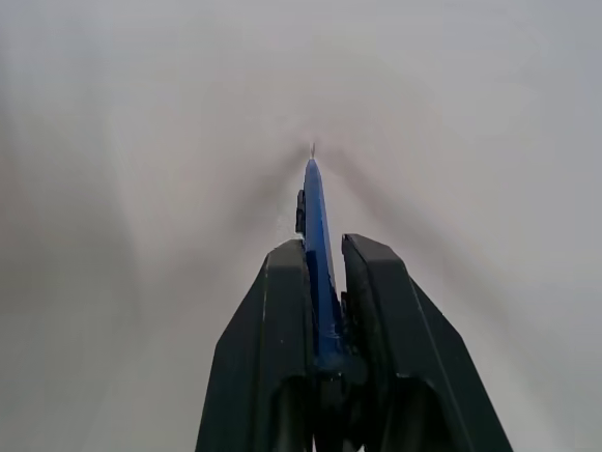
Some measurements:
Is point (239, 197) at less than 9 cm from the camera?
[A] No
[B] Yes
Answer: [A] No
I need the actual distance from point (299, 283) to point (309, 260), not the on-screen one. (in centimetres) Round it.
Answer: 2 cm
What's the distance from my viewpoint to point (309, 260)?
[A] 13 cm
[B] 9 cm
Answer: [B] 9 cm
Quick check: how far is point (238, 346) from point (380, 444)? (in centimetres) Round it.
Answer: 3 cm
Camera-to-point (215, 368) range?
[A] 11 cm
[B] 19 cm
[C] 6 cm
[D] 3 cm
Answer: [C] 6 cm
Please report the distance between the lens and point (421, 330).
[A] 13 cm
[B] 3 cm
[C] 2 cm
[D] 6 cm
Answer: [D] 6 cm
